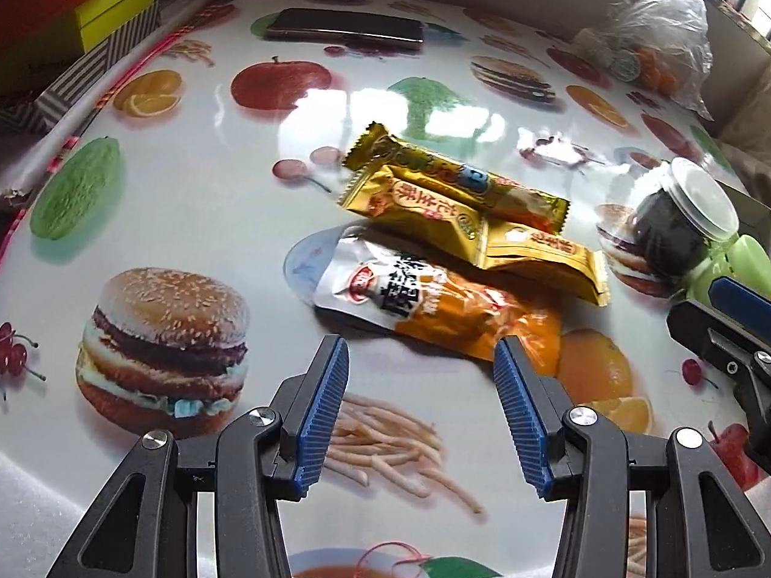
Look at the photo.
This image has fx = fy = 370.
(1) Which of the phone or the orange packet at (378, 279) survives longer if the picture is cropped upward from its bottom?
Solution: The phone
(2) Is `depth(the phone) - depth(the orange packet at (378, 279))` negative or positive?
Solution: Positive
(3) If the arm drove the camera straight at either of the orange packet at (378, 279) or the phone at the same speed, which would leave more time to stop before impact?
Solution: The phone
